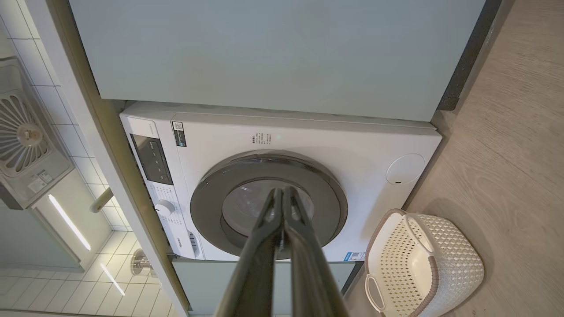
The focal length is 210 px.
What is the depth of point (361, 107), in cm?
51.3
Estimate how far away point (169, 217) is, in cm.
69.8
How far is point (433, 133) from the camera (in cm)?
56.8
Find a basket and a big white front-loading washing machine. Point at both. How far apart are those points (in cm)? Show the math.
Basket: at (433, 252), depth ~ 43.1 cm
Big white front-loading washing machine: at (218, 153), depth ~ 56.0 cm
Difference across the image ~ 52.3 cm
Depth difference = 56.0 - 43.1 = 12.9 cm
Straight-line distance = sqrt(difference across the image**2 + depth difference**2) = sqrt(52.3**2 + 12.9**2) = 53.9 cm
